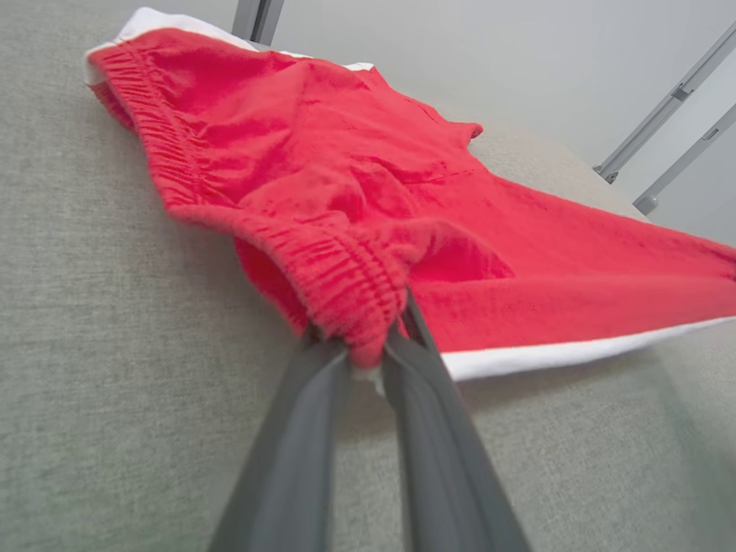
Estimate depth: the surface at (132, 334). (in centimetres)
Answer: That's 13.4 centimetres.
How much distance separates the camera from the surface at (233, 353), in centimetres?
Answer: Maybe 14.6 centimetres.
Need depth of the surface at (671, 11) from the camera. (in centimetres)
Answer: The camera is 78.7 centimetres from the surface at (671, 11).
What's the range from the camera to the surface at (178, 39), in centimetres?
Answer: About 18.5 centimetres.
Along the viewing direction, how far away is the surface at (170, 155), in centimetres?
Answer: I'd say 15.6 centimetres.
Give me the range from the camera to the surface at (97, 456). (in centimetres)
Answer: 11.2 centimetres.
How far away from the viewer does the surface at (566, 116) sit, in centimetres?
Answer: It's about 93.9 centimetres away.
